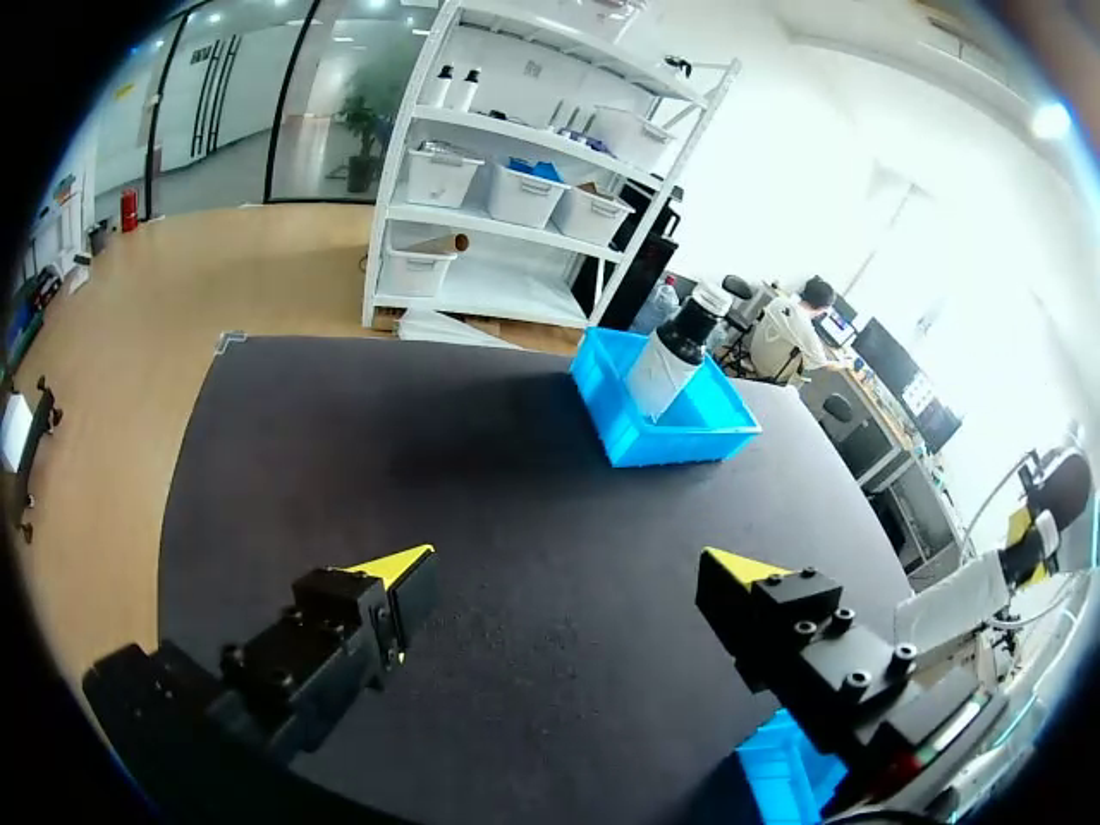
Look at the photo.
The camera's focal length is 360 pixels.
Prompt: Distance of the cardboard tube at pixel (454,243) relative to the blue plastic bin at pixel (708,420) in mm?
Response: 1236

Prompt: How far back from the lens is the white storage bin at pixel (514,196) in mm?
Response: 1199

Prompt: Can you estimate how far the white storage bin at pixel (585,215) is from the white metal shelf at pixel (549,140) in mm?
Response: 369

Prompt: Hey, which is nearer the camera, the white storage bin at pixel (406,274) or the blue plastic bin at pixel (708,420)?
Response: blue plastic bin

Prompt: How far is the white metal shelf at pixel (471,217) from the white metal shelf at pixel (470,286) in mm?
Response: 458

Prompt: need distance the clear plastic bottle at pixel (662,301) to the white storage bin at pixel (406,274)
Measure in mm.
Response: 1405

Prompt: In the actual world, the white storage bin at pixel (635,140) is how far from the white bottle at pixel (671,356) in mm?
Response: 1341

